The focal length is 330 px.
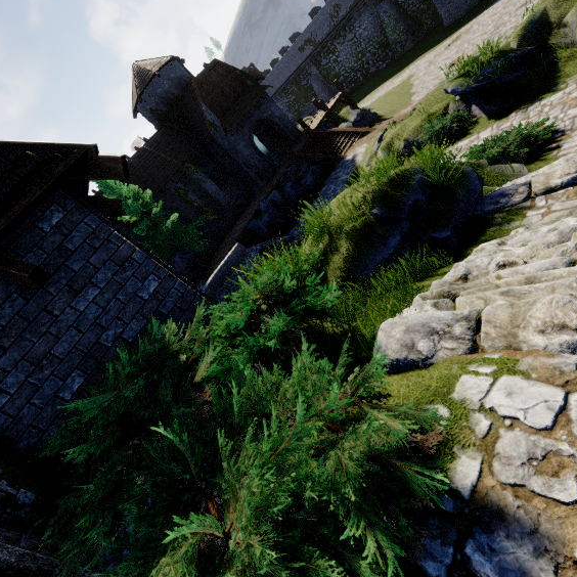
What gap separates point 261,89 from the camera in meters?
26.4

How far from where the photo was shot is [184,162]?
2567 cm

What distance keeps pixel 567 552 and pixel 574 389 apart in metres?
0.76

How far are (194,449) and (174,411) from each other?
684 mm

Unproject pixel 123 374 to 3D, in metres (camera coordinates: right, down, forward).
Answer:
(-1.69, 0.88, 3.27)

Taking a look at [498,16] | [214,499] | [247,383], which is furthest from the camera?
[498,16]

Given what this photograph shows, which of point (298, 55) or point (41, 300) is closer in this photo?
point (41, 300)

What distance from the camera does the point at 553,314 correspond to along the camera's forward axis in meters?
2.20

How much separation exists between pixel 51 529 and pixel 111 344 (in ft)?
6.85

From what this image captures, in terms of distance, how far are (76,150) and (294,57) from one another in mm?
53913

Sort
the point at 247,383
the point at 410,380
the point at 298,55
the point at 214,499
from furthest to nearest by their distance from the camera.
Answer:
the point at 298,55, the point at 410,380, the point at 247,383, the point at 214,499

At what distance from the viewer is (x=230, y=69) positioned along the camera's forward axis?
25650mm

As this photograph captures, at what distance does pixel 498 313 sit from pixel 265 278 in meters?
2.37

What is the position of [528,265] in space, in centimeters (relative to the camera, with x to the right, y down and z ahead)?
(230, -23, 327)

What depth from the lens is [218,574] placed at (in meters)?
1.68

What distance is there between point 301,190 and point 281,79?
38401 millimetres

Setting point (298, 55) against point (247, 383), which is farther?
point (298, 55)

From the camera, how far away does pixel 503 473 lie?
173cm

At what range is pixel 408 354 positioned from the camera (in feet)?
9.19

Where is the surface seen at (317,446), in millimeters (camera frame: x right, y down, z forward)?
(190, 1065, 2242)

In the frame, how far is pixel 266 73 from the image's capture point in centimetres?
5625

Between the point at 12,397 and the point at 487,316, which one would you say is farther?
the point at 12,397

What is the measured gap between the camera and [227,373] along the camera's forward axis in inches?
136
